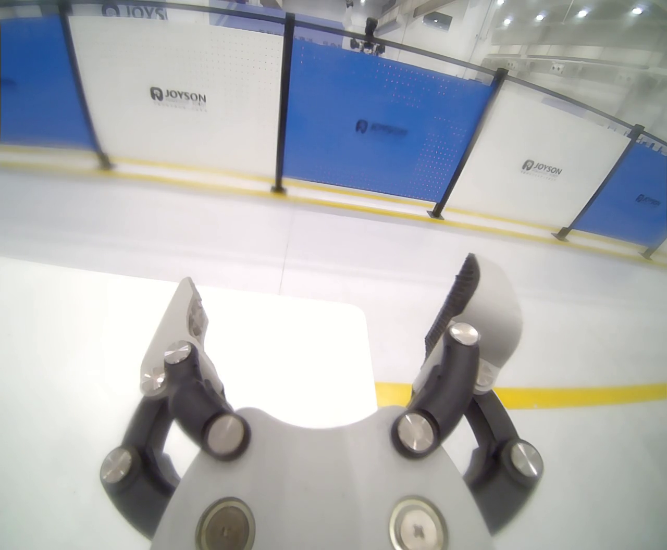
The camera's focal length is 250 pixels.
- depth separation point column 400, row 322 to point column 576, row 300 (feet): 1.2
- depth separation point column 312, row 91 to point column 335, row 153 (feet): 0.9
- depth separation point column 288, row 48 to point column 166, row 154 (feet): 1.3
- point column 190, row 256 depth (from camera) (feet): 4.5
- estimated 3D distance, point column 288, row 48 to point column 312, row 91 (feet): 0.9
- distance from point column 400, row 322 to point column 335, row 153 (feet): 4.5
